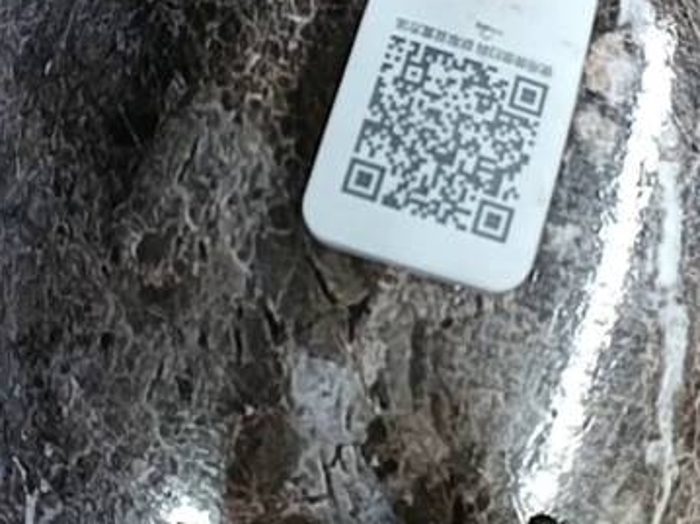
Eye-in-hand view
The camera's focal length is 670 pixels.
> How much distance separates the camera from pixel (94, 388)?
11.8 centimeters
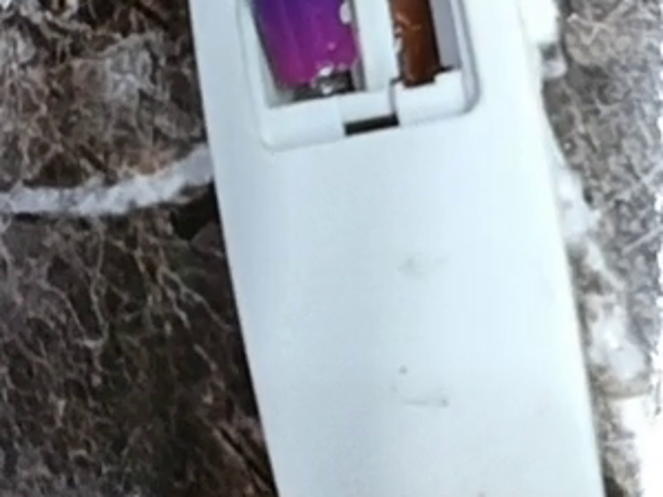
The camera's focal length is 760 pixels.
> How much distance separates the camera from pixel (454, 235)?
7.5 centimeters
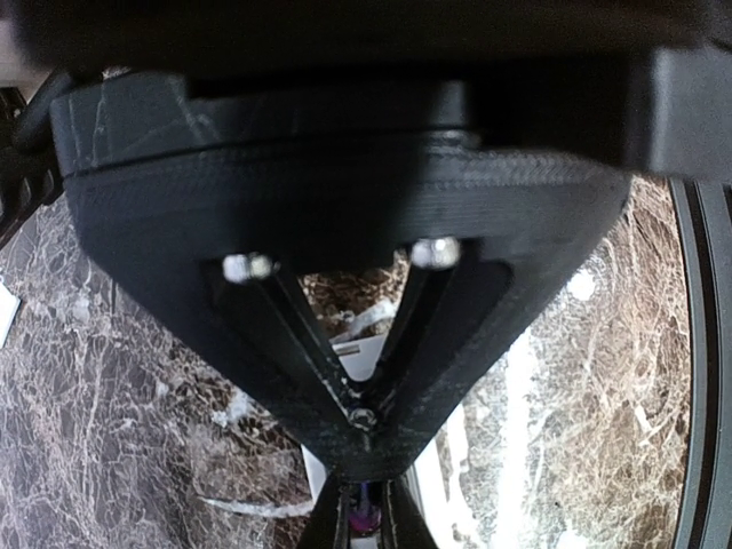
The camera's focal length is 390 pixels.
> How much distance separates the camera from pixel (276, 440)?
11.8 centimeters
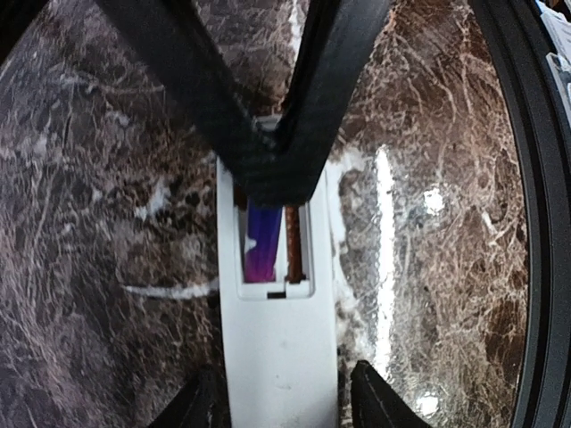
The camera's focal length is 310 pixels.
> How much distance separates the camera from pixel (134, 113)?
12.5 centimeters
